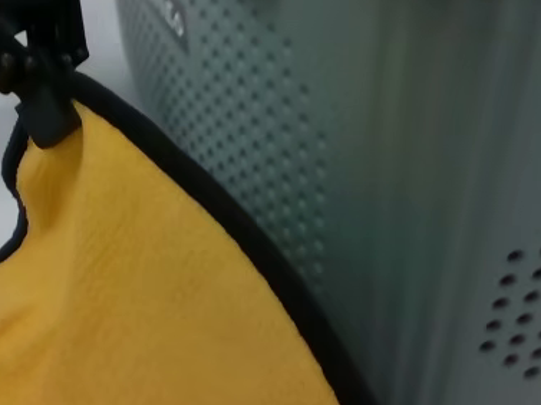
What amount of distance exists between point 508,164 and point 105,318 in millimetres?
163

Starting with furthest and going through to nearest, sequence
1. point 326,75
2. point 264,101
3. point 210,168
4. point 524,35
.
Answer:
point 210,168 → point 264,101 → point 326,75 → point 524,35

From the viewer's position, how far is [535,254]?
255mm

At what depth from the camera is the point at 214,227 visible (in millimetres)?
317

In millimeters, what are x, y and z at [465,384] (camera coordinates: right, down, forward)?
(66, 61, 295)

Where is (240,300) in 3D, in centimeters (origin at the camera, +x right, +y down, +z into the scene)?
(-1.1, 3.5, 30.6)

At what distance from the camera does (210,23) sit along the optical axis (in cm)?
31.7

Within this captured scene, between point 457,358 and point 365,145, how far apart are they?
0.08 m

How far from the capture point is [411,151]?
9.26 inches

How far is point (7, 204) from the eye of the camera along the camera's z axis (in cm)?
43.7

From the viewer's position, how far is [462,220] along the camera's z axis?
242 millimetres

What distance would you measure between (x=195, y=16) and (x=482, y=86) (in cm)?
14.8

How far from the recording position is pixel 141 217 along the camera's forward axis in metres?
0.33

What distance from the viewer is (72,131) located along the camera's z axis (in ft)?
1.19

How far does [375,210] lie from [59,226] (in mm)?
172

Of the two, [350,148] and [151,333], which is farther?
[151,333]

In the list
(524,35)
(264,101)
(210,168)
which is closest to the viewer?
(524,35)

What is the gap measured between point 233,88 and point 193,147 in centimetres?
7.5

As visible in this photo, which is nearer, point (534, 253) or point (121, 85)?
point (534, 253)

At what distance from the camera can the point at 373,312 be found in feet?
0.94

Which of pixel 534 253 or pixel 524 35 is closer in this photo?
pixel 524 35

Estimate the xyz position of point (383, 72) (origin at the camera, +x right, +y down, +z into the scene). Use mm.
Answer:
(30, -34, 227)

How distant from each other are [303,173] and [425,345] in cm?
6.8
